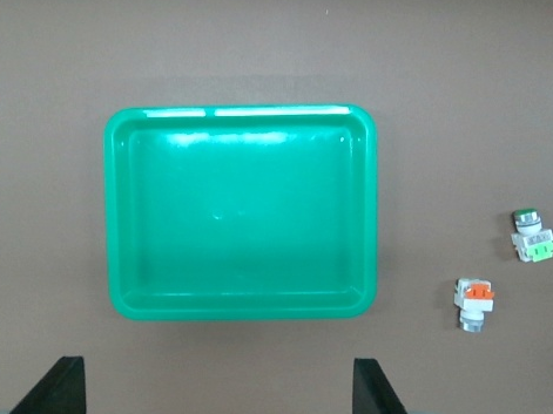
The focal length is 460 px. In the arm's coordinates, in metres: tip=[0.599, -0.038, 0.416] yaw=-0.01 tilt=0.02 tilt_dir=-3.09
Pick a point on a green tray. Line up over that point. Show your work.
Green tray: pixel (241, 208)
Where the gripper would land: (248, 215)
Gap right in the image ≈ -0.009 m
Gap up in the image ≈ 0.010 m
Image right, in the arm's axes = (cos(yaw), sin(yaw)) = (cos(-0.01), sin(-0.01)) = (1.000, -0.010)
Image up, in the arm's axes = (-sin(yaw), cos(yaw)) = (0.010, 1.000)
Move = gap right × image right + gap up × image up = -0.009 × (1.000, -0.010) + 0.010 × (0.010, 1.000) = (-0.009, 0.010) m
New position = tip + move = (0.599, -0.038) + (-0.009, 0.010) = (0.590, -0.028) m
Distance to move = √((-0.009)² + 0.010²) = 0.013 m
Lined up already (within 0.02 m)? 0.013 < 0.02, so yes
